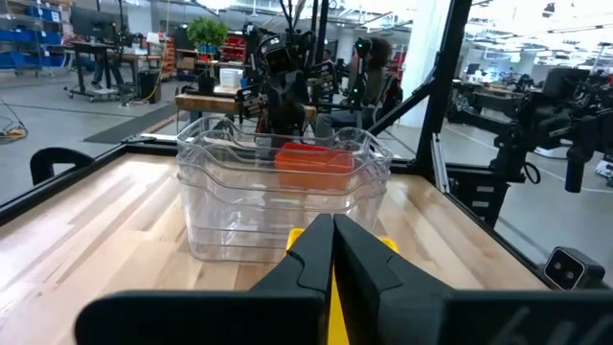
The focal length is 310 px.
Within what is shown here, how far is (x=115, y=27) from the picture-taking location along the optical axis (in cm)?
492.5

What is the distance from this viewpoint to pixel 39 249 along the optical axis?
380 millimetres

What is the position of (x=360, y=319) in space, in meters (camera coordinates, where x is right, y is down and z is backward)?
(0.012, 0.035, -0.074)

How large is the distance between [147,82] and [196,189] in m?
5.937

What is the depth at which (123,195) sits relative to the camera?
53.7 centimetres

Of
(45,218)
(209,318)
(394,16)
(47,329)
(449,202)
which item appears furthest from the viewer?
(394,16)

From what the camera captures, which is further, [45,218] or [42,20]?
[42,20]

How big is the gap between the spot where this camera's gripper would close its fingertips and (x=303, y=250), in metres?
0.036

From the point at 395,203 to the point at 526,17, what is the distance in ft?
17.468

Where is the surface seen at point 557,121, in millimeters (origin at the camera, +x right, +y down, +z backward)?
(554, -119, -682)

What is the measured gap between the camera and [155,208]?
0.507 meters

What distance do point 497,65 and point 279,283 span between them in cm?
564.0

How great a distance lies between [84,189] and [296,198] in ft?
1.384

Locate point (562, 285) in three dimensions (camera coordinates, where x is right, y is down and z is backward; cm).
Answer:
(33.3, 14.4, -40.3)

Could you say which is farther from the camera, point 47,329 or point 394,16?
point 394,16

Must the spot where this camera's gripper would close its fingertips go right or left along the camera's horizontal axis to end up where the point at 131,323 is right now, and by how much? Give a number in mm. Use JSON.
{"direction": "left", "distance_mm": 30}

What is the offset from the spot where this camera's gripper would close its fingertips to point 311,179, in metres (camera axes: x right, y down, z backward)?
(-0.006, -0.014, -0.249)

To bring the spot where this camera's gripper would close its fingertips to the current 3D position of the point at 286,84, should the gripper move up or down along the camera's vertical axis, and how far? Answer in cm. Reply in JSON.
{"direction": "up", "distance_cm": 19.5}

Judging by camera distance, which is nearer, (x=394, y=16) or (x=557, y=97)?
(x=557, y=97)

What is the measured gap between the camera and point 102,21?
15.971 ft

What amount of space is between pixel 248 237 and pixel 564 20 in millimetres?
5702

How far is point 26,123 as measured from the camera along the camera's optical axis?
151.20 inches

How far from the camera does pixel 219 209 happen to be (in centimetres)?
36.6

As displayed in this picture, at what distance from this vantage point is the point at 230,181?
1.151ft

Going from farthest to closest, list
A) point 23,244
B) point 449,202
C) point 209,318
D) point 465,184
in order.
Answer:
point 465,184 > point 449,202 > point 23,244 > point 209,318

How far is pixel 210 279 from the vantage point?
1.195 ft

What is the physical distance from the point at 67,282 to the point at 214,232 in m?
0.161
